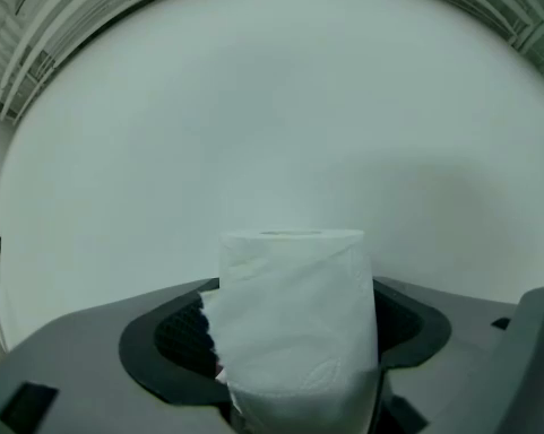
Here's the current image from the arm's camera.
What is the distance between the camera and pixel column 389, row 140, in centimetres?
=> About 15.6 centimetres
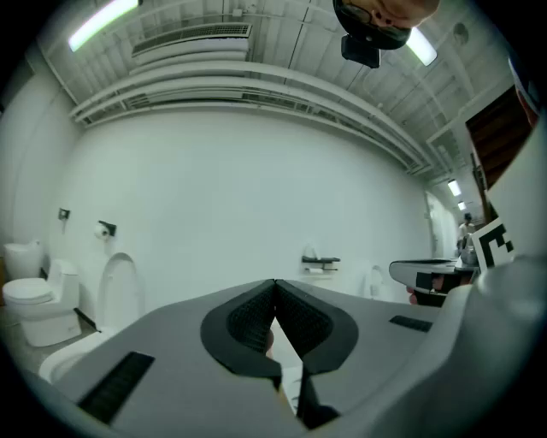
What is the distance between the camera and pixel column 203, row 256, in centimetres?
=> About 79.5 centimetres
